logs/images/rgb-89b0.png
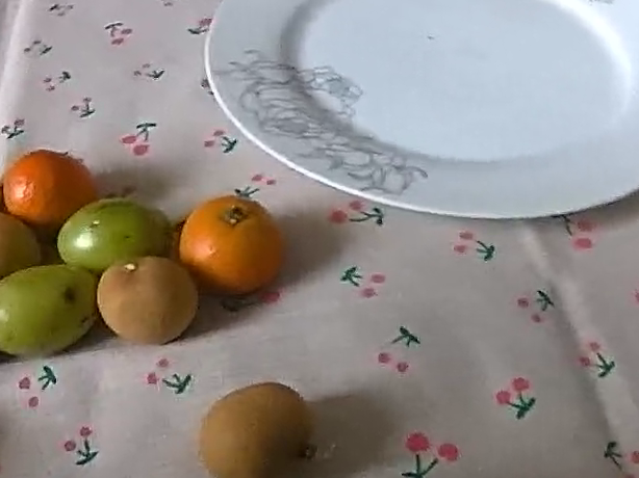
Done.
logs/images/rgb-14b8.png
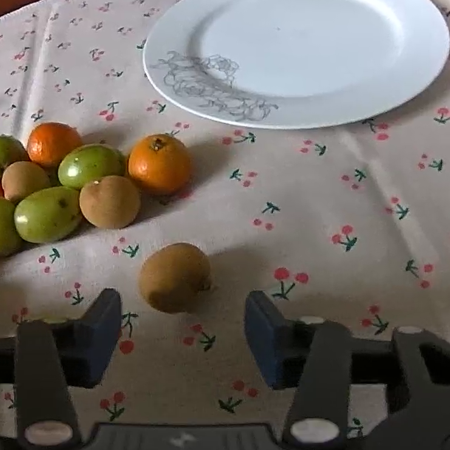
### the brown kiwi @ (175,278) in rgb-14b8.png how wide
3.0 centimeters

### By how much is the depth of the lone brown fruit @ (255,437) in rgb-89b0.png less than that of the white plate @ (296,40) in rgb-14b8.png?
9.4 centimeters

